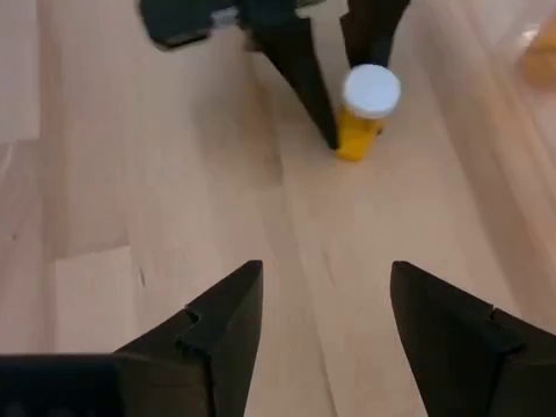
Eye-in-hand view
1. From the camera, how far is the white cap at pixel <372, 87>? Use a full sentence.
The white cap at pixel <372, 87> appears at a camera distance of 19.2 cm.
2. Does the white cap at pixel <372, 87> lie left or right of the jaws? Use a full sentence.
To center on the white cap at pixel <372, 87>, the arm must translate right.
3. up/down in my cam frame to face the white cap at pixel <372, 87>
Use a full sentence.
Going by the hand-eye camera, the hand must shift toward the white cap at pixel <372, 87> up.
